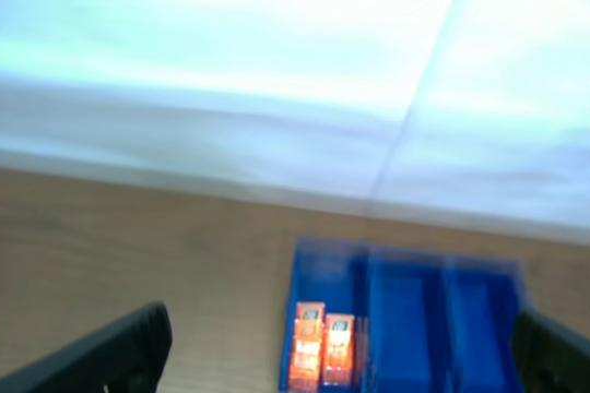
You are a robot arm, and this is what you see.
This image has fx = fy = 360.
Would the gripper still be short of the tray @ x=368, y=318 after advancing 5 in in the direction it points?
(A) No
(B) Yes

(B) Yes

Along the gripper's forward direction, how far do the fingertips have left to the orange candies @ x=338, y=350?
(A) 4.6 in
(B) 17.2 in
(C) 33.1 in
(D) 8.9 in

(D) 8.9 in

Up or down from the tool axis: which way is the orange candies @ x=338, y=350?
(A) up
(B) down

(B) down

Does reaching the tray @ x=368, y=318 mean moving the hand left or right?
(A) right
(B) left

(A) right

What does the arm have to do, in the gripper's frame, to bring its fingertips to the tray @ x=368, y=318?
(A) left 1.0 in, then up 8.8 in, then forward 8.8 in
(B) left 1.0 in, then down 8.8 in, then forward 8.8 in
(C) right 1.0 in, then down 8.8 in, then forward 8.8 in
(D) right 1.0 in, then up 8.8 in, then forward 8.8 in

(C) right 1.0 in, then down 8.8 in, then forward 8.8 in

